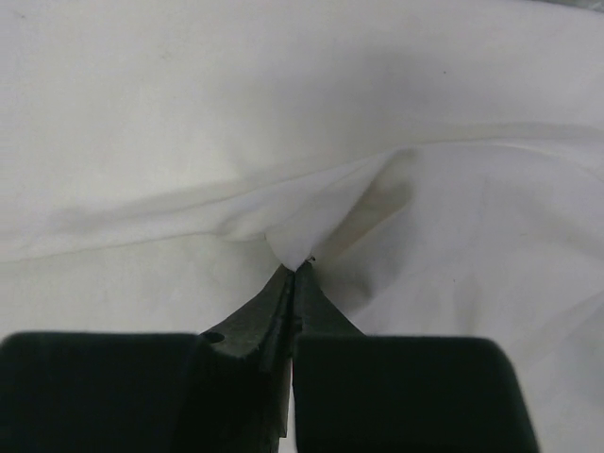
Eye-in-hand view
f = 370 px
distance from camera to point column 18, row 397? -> 3.0 cm
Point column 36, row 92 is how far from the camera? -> 11.5 cm
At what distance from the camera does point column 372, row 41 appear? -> 13.3 cm
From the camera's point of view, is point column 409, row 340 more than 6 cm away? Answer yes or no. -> no
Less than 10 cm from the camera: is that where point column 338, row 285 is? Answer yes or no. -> no
